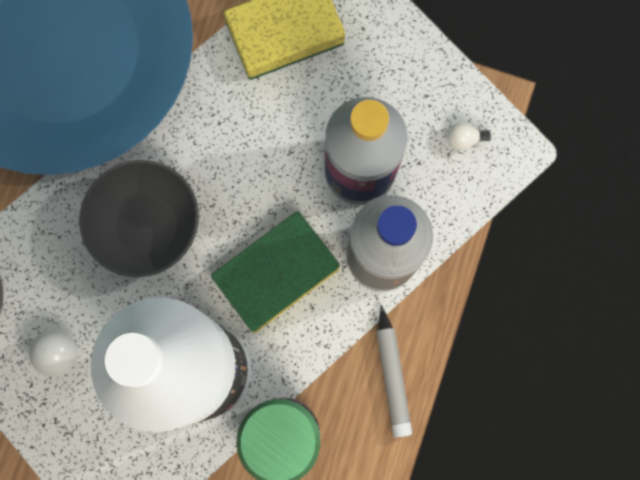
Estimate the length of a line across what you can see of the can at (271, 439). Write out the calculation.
True size ≈ 6.5 cm
Edge pixels: (236, 439), (320, 439)
Apparent size = 320 − 236 = 84 px
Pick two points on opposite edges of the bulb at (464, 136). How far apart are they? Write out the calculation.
True size ≈ 4.2 cm
Edge pixels: (447, 136), (490, 136)
Apparent size = 490 − 447 = 43 px
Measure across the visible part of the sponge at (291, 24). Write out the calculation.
True size ≈ 10.3 cm
Edge pixels: (235, 46), (334, 8)
Apparent size = √((334 − 235)² + (46 − 8)²) = 106 px
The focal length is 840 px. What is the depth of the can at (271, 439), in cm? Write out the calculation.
Depth = focal length × true size ÷ apparent size = 840 × 6.5 ÷ 84 = 65.0 cm
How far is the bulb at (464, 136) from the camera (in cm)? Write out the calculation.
Depth = focal length × true size ÷ apparent size = 840 × 4.2 ÷ 43 = 82.0 cm
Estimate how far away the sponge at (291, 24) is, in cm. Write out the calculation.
Depth = focal length × true size ÷ apparent size = 840 × 10.3 ÷ 106 = 81.6 cm
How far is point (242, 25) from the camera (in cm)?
81.6
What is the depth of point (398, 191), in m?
0.816
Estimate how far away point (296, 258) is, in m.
0.780
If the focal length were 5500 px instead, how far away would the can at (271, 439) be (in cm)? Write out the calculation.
Depth = focal length × true size ÷ apparent size = 5500 × 6.5 ÷ 84 = 425.6 cm
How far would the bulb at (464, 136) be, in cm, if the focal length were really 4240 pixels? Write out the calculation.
Depth = focal length × true size ÷ apparent size = 4240 × 4.2 ÷ 43 = 414.1 cm
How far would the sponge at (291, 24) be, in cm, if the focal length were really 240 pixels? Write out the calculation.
Depth = focal length × true size ÷ apparent size = 240 × 10.3 ÷ 106 = 23.3 cm
